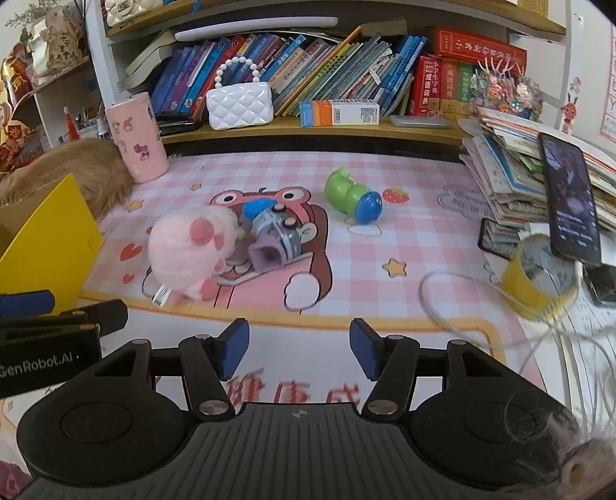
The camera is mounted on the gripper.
- More than 7 centimetres wide: is that true of the green toy?
A) Yes
B) No
- B
